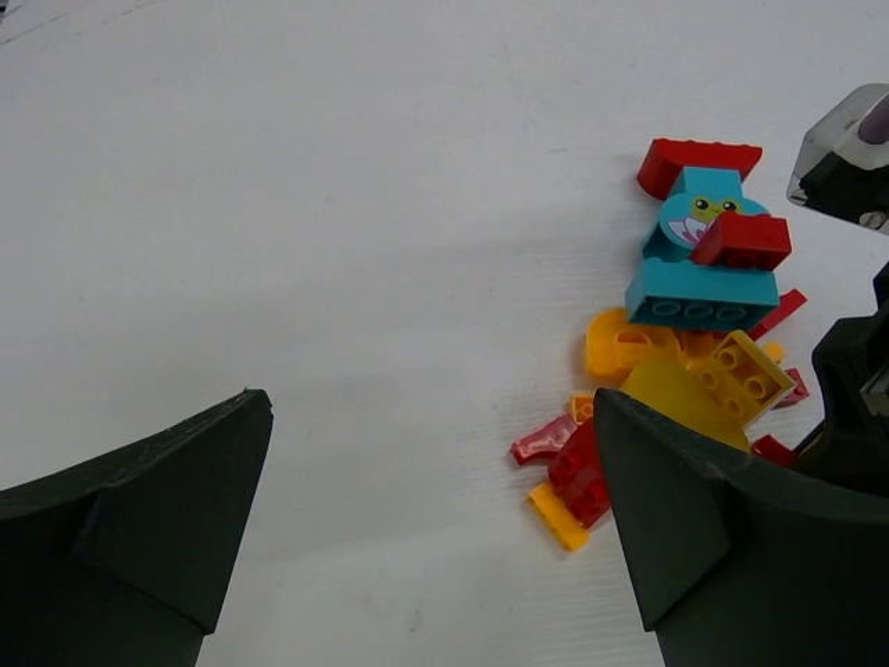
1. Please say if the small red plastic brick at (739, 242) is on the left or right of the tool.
right
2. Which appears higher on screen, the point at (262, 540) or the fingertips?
the fingertips
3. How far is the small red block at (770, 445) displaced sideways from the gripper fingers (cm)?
16.2 to the right
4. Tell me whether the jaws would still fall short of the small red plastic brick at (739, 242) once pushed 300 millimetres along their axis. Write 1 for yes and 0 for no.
0
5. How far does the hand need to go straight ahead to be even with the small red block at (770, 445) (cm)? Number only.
4.3
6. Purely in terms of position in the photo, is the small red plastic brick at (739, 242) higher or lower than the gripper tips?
higher
